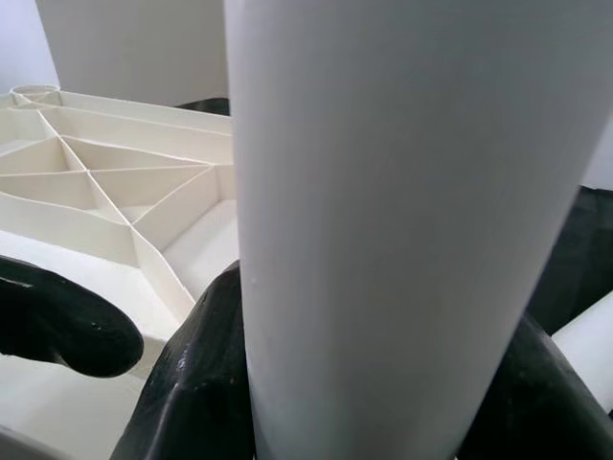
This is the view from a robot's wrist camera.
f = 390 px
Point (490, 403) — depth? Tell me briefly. Point (490, 403) sits 5.9 centimeters from the camera.
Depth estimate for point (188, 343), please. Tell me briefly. Looking through the camera, point (188, 343) is about 6.1 centimeters away.
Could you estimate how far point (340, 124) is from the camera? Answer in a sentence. As far as I can tell, point (340, 124) is 4.6 centimeters from the camera.
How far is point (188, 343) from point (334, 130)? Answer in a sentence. A string stretched from point (188, 343) to point (334, 130) would measure 4.0 centimeters.
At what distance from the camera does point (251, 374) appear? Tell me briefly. The z-distance from the camera to point (251, 374) is 5.8 centimeters.
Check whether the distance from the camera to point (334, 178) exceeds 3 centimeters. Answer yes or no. yes
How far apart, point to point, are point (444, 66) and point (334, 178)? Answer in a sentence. The actual distance between point (444, 66) and point (334, 178) is close to 1.7 centimeters.
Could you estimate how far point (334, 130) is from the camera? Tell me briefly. Point (334, 130) sits 4.7 centimeters from the camera.
